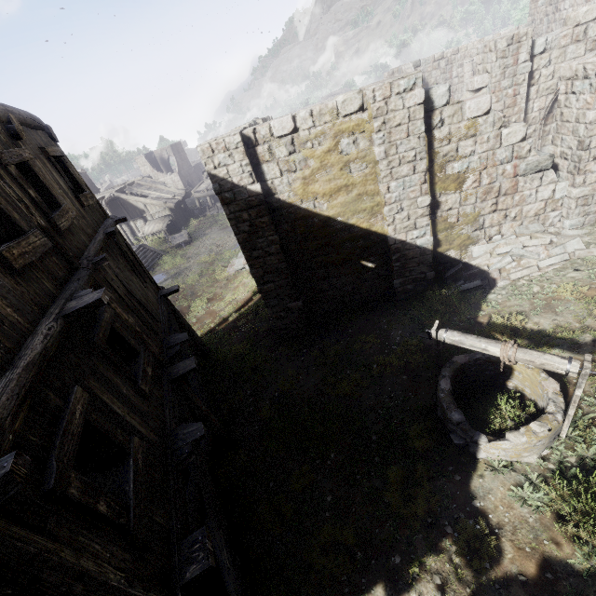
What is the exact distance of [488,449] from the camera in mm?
5223

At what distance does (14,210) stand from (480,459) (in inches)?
345

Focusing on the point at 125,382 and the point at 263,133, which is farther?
the point at 263,133

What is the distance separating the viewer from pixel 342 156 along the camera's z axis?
27.7 feet

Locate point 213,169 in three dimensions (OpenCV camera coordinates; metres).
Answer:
(-2.41, -3.66, 8.51)

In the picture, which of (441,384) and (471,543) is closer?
(471,543)

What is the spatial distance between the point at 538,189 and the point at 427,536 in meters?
9.69

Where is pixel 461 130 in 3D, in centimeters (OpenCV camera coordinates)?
(443, -453, 808)

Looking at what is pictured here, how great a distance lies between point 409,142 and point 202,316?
45.5ft

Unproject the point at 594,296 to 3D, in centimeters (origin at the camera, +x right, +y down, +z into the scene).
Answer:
(696, -3, 700)

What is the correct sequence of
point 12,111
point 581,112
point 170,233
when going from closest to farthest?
point 12,111
point 581,112
point 170,233

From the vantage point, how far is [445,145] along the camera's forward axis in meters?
8.28

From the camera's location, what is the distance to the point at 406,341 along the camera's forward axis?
29.3 feet

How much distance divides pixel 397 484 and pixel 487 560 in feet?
5.44

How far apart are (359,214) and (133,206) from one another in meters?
32.2

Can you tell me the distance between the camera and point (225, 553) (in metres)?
5.16

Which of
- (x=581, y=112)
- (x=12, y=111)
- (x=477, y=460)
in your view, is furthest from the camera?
(x=581, y=112)

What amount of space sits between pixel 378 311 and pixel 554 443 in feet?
20.8

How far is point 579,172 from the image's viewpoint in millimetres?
8375

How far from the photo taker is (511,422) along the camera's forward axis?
5488mm

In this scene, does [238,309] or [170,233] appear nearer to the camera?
[238,309]

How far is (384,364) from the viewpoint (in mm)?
8766

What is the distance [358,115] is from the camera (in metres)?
7.90
